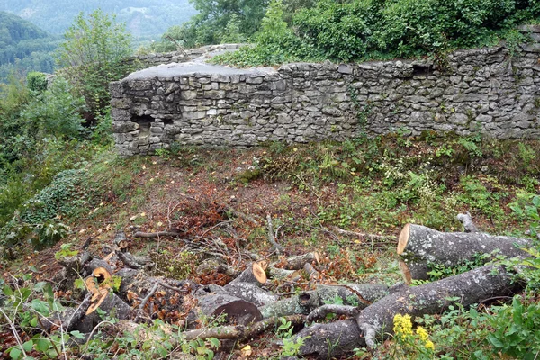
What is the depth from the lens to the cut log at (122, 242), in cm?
590.6
